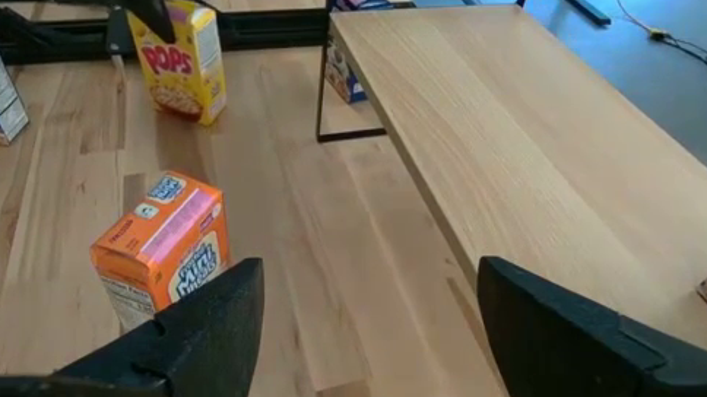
If I'm looking through this camera, how far away is the orange box at pixel <162, 251>?
a: 0.159 m
b: 0.261 m
Answer: b
Which direction, left or right, aligns the end effector with the orange box at pixel <162, 251>?
a: left
b: right
Answer: a
